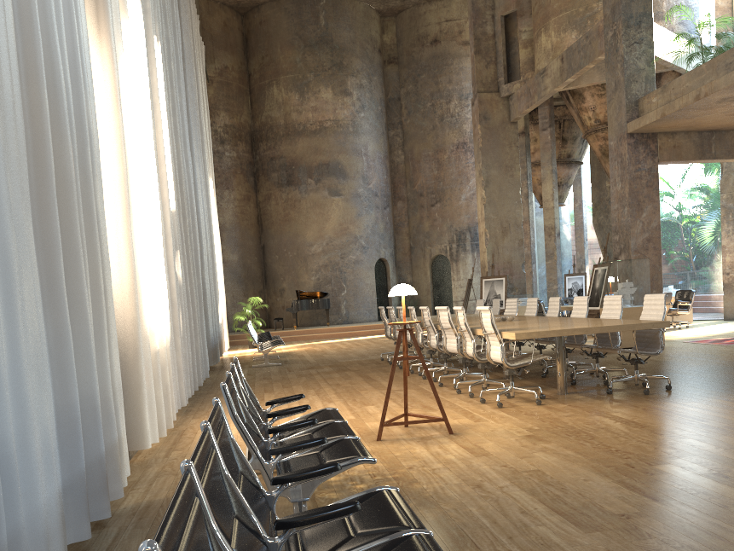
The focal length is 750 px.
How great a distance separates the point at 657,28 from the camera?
15.8 metres

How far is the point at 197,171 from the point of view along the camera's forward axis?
591 inches

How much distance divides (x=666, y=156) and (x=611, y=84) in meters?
1.71

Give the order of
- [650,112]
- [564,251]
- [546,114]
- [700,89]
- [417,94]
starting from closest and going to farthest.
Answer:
[700,89]
[650,112]
[546,114]
[417,94]
[564,251]

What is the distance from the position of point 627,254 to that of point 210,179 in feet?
33.4

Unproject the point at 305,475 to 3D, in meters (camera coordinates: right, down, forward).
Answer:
(-0.24, 0.78, 2.87)

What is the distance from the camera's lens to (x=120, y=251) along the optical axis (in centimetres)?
606

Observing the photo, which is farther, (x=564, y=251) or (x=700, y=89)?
(x=564, y=251)

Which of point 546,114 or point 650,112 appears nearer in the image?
point 650,112

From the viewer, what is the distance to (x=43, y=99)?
370cm

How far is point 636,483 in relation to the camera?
4.23m

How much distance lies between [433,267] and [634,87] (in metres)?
14.7

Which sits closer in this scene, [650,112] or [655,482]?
[655,482]

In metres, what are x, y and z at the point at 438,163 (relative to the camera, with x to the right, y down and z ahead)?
(2.61, -4.02, 27.76)

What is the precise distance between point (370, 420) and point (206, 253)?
28.3 feet

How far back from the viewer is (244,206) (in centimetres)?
2712

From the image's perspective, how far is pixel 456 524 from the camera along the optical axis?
3.71m

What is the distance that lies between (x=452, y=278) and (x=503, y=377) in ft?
58.2

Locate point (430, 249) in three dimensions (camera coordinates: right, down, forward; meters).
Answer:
(2.35, -0.94, 28.01)

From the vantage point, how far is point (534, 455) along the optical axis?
513cm

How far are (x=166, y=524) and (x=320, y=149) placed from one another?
1018 inches

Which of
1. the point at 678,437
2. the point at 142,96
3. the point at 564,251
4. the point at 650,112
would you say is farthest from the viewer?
the point at 564,251

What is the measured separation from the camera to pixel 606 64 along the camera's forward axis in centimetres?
1460
